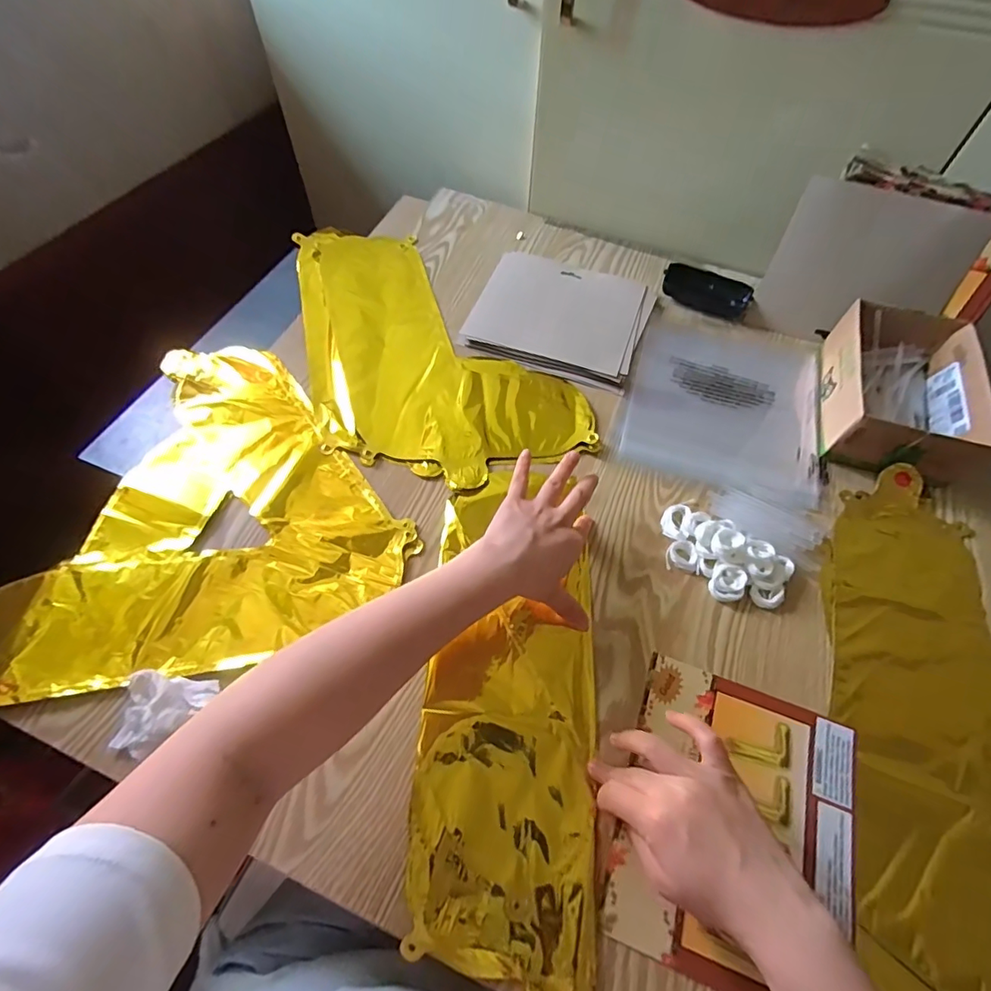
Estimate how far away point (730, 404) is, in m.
0.575
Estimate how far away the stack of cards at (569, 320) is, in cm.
62.7
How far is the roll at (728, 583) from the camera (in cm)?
45.2
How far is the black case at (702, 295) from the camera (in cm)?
65.7
